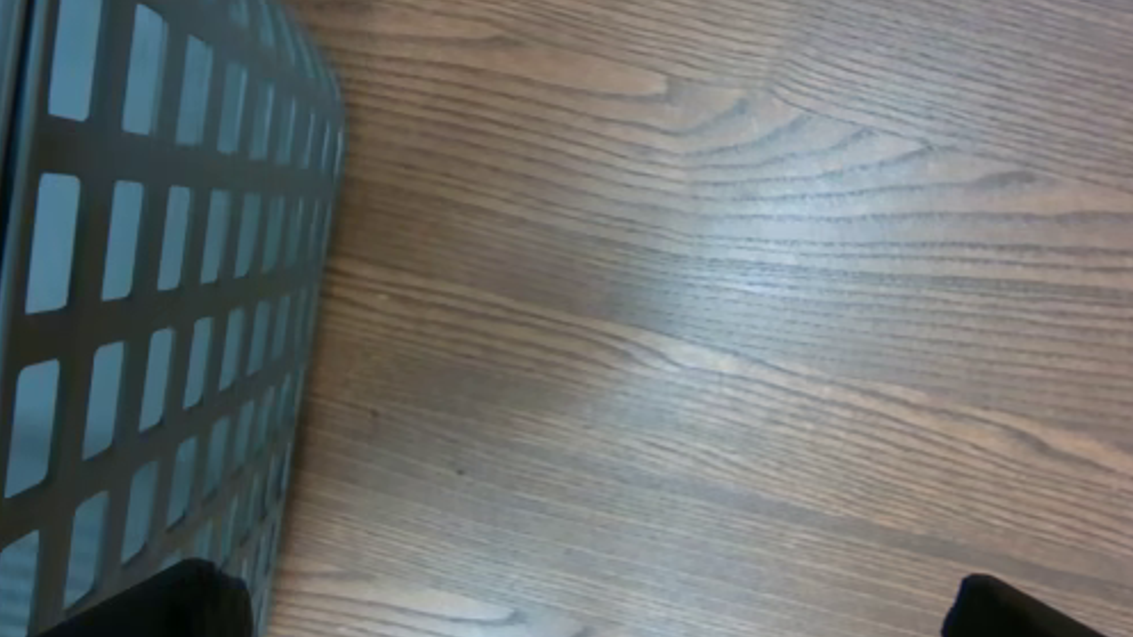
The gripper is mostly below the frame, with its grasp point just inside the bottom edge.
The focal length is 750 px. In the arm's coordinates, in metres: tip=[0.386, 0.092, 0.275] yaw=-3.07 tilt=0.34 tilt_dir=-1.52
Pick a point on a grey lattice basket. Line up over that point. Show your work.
Grey lattice basket: pixel (172, 158)
Going straight down, the gripper lands at: (586, 345)
Offset right in the image ≈ -0.097 m
Offset up in the image ≈ 0.067 m
Image right, in the arm's axes = (cos(yaw), sin(yaw)) = (cos(-3.07), sin(-3.07)) = (-0.997, -0.072)
Image up, in the arm's axes = (-sin(yaw), cos(yaw)) = (0.072, -0.997)
Move = offset right * image right + offset up * image up = -0.097 * (-0.997, -0.072) + 0.067 * (0.072, -0.997) = (0.102, -0.060) m
Goal = tip + move = (0.386, 0.092) + (0.102, -0.060) = (0.488, 0.032) m
Length of the move = sqrt(0.102^2 + (-0.060)^2) = 0.118 m
Lined up before moving (within 0.02 m)? 0.118 >= 0.02, so no
